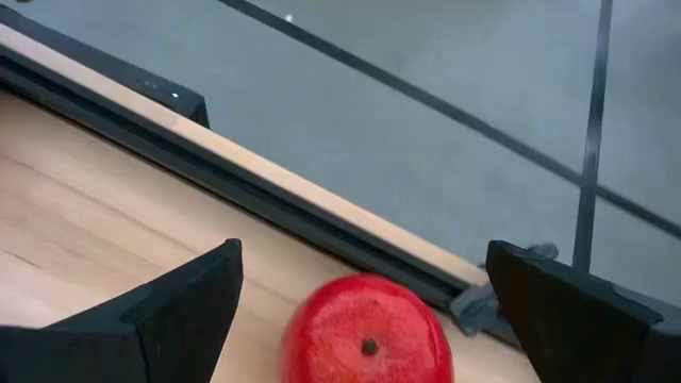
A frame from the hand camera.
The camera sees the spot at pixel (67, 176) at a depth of 20 centimeters.
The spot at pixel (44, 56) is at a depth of 21 centimeters.
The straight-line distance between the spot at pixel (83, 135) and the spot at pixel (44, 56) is 6 centimeters.
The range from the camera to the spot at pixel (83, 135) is 21 centimeters.
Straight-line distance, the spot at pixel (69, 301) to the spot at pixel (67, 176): 7 centimeters.
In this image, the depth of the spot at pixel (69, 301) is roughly 18 centimeters.
